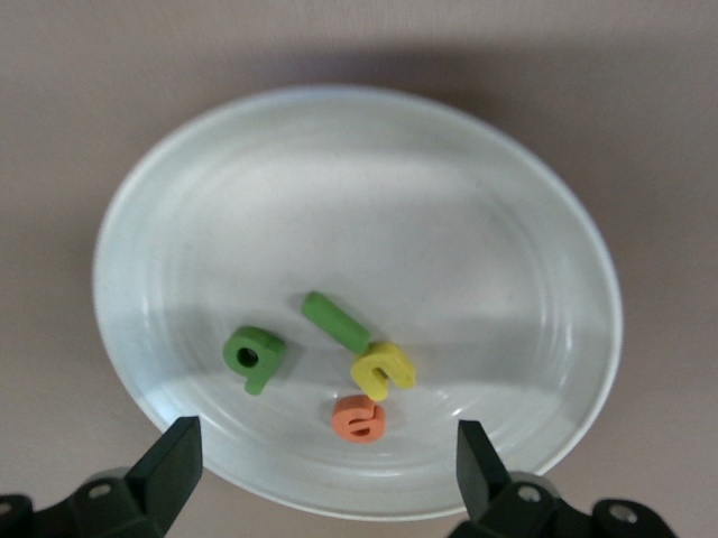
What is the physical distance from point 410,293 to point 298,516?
176 millimetres

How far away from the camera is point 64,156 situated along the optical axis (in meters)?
0.170

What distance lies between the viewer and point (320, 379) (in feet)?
0.665

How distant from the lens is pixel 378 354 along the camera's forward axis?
18.3 cm

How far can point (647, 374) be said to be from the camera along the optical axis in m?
0.184

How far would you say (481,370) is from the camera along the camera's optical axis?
0.188 metres

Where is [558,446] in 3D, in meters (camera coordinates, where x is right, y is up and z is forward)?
(0.081, -0.072, 0.177)

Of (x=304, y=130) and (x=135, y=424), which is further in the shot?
(x=135, y=424)

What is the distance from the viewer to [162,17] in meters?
0.142

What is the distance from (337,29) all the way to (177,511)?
15.8 cm

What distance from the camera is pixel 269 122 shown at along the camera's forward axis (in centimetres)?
13.9

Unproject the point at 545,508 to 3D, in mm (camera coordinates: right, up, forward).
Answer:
(42, -55, 99)

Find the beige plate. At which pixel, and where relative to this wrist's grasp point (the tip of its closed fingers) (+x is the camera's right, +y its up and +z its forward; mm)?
(449,189), offset (41, 88, -12)

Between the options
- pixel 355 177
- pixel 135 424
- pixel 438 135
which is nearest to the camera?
pixel 438 135

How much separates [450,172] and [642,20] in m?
0.069

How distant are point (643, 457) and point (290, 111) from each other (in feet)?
0.729

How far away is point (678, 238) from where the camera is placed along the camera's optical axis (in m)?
0.155

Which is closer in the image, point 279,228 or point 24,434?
point 279,228
